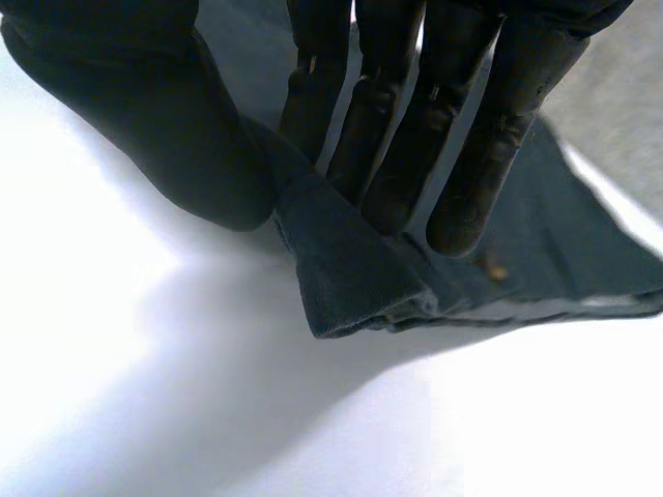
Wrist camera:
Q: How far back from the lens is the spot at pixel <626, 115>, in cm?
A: Roughly 54.9 centimetres from the viewpoint.
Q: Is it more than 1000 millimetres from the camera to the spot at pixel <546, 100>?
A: No
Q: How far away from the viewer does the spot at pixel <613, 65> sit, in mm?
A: About 547 millimetres.
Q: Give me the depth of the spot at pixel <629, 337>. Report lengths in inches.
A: Roughly 15.3 inches.
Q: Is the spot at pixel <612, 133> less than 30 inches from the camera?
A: Yes
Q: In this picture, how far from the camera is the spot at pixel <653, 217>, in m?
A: It's roughly 0.549 metres from the lens.
